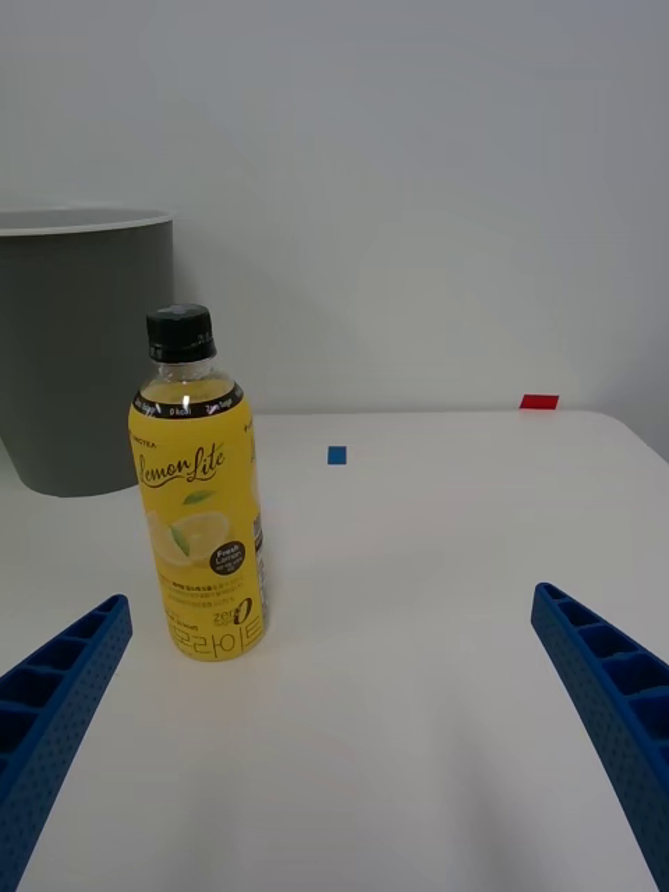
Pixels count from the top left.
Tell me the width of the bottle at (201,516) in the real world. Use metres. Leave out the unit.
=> 0.060
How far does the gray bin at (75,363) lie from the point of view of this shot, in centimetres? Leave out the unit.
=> 42.8
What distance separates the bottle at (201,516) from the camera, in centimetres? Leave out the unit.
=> 27.8
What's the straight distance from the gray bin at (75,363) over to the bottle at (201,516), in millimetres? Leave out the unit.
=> 226
